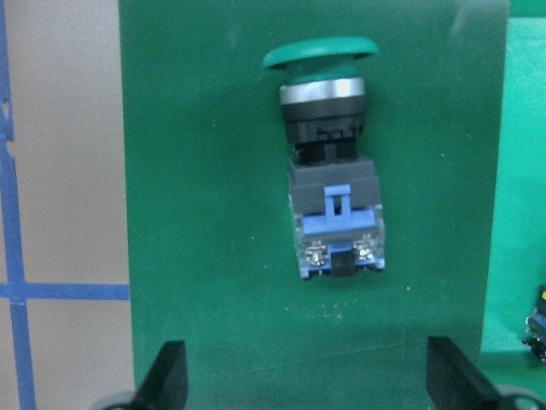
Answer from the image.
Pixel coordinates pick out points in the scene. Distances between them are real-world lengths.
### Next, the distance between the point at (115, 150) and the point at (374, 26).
Approximately 153 mm.

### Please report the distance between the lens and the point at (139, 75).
Approximately 151 mm.

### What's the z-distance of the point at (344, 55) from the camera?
Approximately 137 mm.

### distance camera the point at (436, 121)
Approximately 156 mm.

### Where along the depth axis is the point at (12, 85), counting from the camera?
Approximately 220 mm.

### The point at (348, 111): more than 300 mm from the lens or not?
No.

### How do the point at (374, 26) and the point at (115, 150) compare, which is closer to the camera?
The point at (374, 26).

